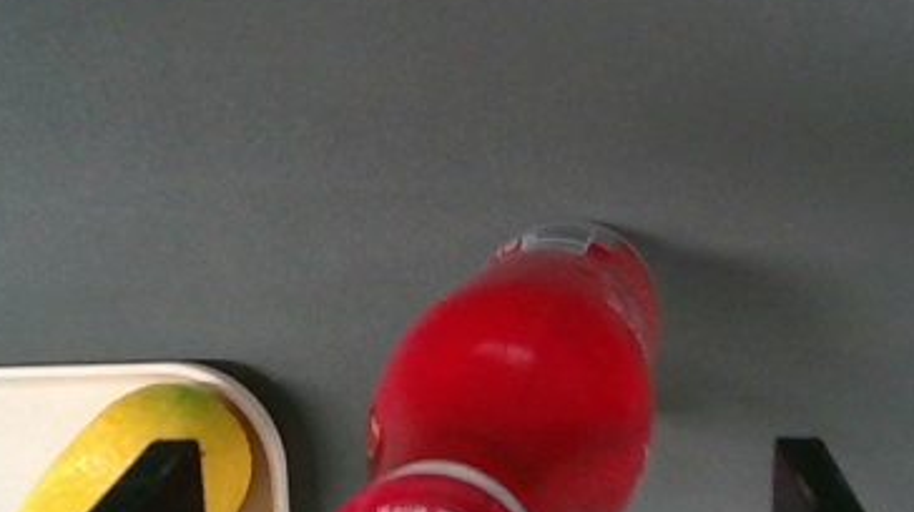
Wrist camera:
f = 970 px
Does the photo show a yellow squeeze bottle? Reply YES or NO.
NO
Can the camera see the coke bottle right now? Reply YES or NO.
YES
